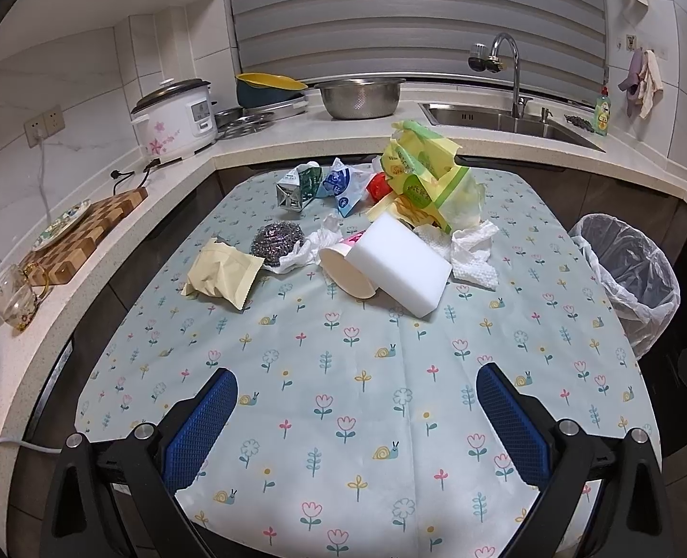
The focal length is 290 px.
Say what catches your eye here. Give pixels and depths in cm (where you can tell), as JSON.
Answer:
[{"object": "white sponge block", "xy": [399, 270], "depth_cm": 27.6}, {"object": "chopping board", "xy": [86, 234]}, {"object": "steel scourer", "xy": [277, 244], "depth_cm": 37.4}, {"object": "tan packet", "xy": [222, 275], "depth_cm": 32.9}, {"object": "flowered table", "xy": [354, 401], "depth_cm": 23.6}, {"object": "rice cooker", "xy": [174, 117], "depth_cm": 61.2}]

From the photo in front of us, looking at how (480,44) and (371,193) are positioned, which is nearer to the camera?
(371,193)

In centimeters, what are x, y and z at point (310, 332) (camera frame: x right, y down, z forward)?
(-3.4, 5.6, 30.0)

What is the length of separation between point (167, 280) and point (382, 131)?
0.548 m

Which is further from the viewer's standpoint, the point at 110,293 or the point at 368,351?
the point at 110,293

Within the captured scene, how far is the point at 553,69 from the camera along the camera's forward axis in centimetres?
77.0

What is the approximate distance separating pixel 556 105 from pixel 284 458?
4.812 feet

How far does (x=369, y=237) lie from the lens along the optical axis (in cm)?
27.9

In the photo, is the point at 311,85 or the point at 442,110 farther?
the point at 311,85

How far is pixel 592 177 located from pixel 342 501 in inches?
34.61

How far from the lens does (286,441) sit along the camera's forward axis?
214 millimetres

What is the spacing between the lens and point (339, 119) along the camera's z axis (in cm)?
77.5

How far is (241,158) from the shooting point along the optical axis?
2.170 feet

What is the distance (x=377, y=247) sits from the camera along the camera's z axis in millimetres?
277

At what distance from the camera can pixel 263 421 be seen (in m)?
0.230

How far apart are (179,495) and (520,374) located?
327mm

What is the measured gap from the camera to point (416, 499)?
165mm

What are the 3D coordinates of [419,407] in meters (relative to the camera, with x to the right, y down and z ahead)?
(0.063, 0.107, 0.222)
